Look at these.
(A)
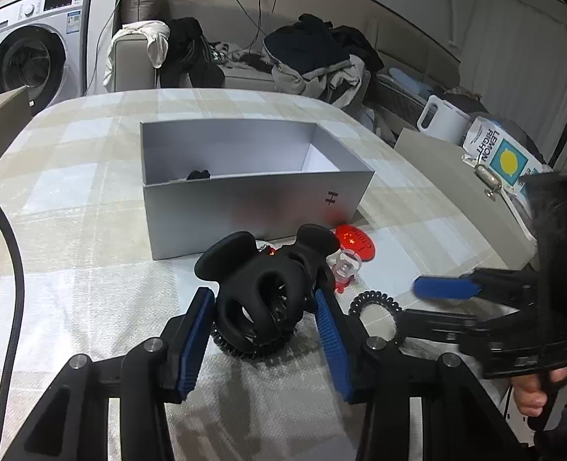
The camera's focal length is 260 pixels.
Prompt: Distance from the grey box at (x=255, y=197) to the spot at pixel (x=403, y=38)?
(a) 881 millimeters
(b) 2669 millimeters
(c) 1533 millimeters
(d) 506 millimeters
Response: (b) 2669 millimeters

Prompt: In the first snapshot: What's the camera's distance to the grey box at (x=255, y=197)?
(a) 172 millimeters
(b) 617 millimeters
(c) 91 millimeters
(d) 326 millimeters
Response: (a) 172 millimeters

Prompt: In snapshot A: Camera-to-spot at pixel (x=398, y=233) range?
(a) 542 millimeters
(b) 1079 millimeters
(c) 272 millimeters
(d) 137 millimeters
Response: (c) 272 millimeters

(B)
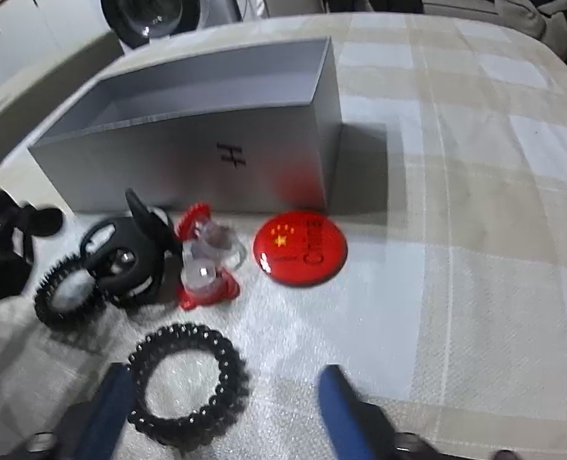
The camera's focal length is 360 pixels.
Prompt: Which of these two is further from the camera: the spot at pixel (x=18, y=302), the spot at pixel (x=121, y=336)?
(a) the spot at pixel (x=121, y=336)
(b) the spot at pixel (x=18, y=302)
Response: (b) the spot at pixel (x=18, y=302)

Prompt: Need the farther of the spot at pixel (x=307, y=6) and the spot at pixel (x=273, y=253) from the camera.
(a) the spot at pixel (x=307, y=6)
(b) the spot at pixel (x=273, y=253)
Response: (a) the spot at pixel (x=307, y=6)

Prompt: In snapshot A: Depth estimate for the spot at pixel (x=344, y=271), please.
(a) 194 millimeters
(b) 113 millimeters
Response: (a) 194 millimeters

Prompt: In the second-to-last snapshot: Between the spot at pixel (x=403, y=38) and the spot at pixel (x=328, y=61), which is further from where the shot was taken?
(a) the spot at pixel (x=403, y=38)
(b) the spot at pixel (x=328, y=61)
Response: (a) the spot at pixel (x=403, y=38)

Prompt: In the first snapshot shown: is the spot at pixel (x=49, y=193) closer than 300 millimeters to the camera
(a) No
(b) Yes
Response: (b) Yes

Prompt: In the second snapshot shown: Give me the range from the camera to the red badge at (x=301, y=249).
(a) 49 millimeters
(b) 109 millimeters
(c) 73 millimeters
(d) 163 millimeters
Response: (d) 163 millimeters

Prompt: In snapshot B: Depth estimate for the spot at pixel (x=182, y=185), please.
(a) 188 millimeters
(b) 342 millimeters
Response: (a) 188 millimeters

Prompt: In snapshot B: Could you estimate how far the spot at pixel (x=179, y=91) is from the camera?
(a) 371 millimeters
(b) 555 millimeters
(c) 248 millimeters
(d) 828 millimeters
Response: (c) 248 millimeters

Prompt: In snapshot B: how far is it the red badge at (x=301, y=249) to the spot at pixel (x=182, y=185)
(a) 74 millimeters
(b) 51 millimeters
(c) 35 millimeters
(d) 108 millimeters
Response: (a) 74 millimeters

